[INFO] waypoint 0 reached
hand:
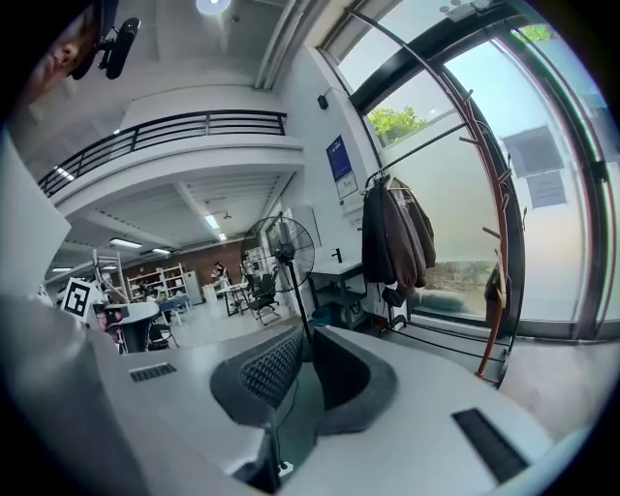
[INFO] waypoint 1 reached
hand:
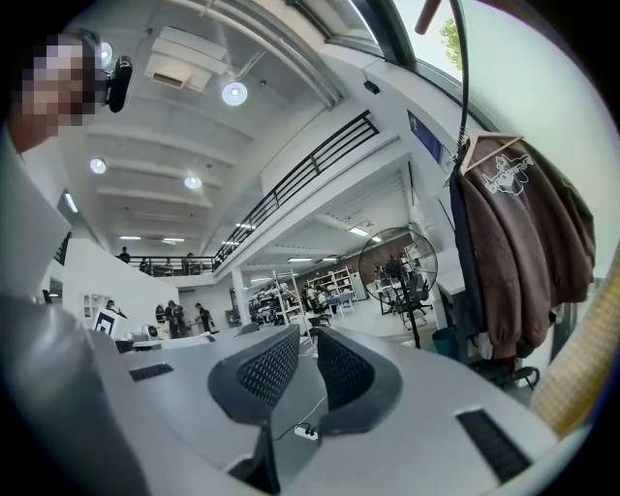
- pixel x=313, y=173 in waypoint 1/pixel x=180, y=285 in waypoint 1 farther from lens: pixel x=180, y=285 in waypoint 1
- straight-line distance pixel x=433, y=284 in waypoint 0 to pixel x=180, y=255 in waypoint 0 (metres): 7.45
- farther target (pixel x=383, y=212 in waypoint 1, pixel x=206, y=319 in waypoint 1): pixel x=206, y=319 in waypoint 1
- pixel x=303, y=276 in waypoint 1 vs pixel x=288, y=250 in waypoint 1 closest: pixel x=288, y=250 in waypoint 1
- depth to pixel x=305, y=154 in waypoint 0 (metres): 2.01
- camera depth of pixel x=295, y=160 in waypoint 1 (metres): 3.24
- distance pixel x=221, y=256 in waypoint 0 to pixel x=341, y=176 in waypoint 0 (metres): 5.62
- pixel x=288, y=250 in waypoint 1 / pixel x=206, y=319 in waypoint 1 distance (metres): 4.94
